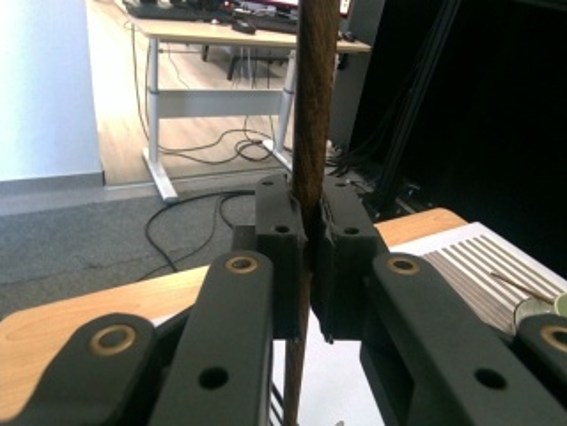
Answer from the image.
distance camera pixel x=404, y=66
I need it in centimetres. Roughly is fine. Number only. 174
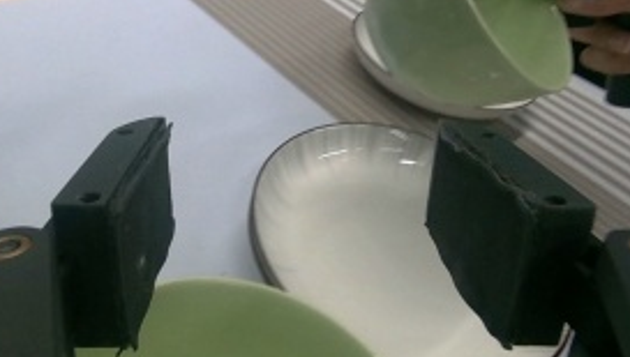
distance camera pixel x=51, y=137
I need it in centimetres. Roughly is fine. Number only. 32
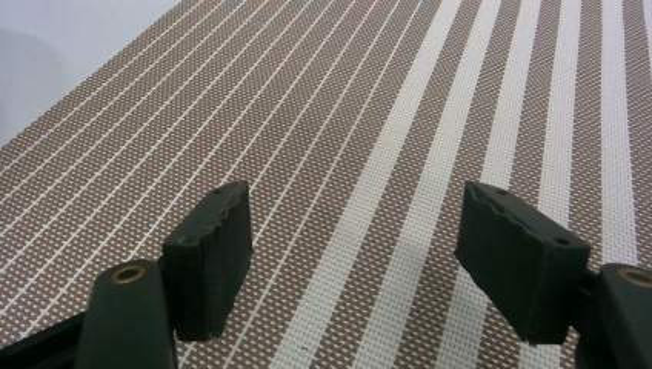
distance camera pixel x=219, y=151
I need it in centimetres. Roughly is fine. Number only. 15
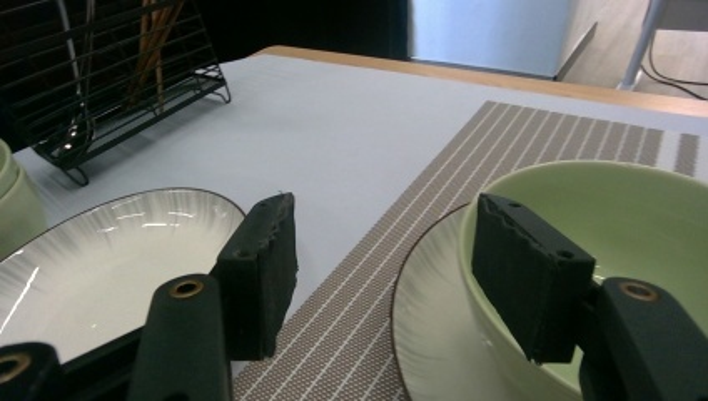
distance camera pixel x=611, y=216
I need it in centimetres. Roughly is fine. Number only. 18
